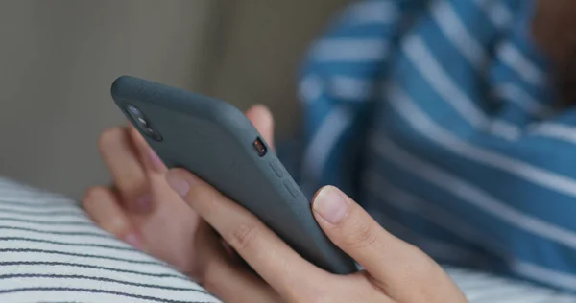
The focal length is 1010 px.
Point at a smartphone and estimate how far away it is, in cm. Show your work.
Pixel: (227, 160)
Edges: (123, 76), (355, 268)
Size in pixels = √((355 − 123)² + (268 − 76)²) = 301 px
Physical size ≈ 11.5 cm
Depth = focal length × physical size / size in pixels = 1010 × 11.5 / 301 = 38.6 cm
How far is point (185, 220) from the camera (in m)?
0.510
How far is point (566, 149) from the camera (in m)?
0.558
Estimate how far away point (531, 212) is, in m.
0.563
